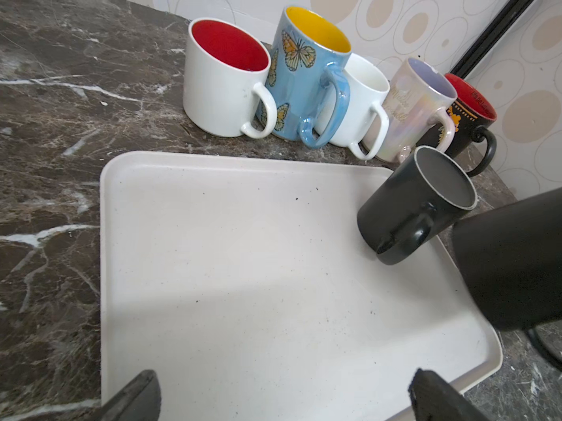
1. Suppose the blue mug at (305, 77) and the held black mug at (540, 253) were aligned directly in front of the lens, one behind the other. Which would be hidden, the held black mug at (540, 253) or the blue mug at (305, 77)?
The blue mug.
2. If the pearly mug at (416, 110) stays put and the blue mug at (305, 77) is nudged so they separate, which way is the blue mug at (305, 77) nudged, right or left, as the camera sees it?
Left.
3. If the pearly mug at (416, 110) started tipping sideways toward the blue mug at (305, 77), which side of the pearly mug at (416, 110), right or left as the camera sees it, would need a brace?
Left.
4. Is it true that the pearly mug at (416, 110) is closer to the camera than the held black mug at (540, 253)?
No.
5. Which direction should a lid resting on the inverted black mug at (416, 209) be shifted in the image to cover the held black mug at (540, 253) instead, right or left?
Right.
